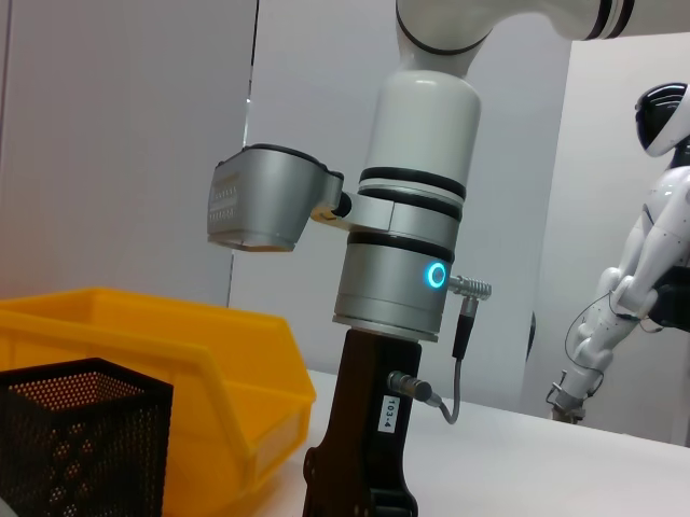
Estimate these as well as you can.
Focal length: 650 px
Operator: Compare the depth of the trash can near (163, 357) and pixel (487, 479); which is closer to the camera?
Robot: The trash can near (163, 357).
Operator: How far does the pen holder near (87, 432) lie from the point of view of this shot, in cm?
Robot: 32.5 cm.
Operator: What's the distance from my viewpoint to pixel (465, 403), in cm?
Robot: 78.7 cm.
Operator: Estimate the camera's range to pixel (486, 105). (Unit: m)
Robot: 0.824 m.
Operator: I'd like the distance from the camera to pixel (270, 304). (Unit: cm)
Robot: 89.5 cm.
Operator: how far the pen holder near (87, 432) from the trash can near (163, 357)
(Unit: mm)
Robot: 102 mm.
